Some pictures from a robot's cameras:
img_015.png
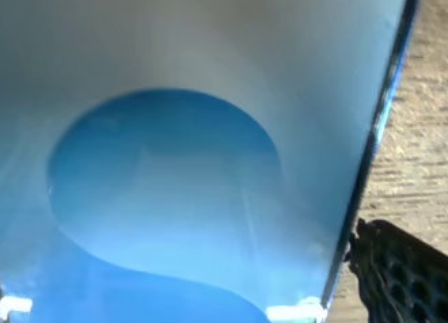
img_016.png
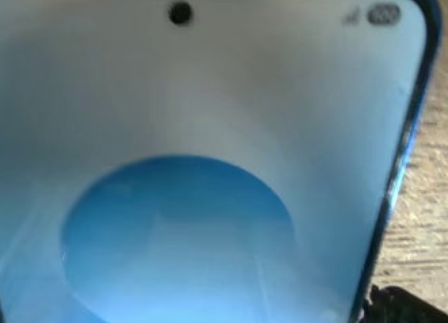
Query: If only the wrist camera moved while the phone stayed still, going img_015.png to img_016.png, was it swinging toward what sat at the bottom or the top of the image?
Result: the top
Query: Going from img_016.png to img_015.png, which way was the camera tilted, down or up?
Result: down
